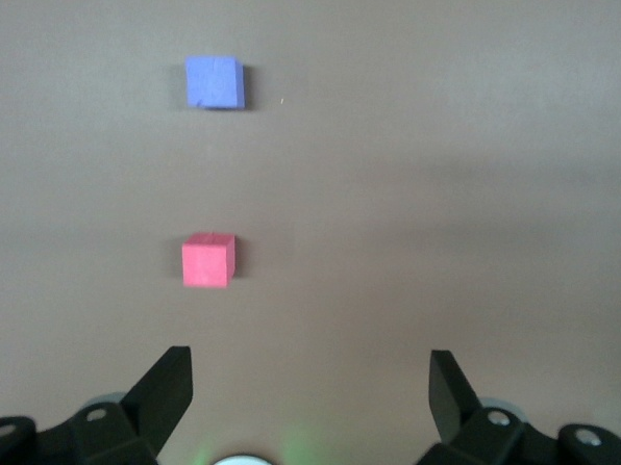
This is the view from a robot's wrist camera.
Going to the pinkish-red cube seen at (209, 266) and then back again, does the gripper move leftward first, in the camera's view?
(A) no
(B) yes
(B)

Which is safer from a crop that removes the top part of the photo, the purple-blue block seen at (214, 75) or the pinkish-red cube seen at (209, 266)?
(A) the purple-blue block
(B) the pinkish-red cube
(B)

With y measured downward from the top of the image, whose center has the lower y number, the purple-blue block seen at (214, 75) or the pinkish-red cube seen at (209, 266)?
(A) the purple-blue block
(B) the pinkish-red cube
(A)

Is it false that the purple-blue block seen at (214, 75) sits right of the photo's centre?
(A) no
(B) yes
(B)

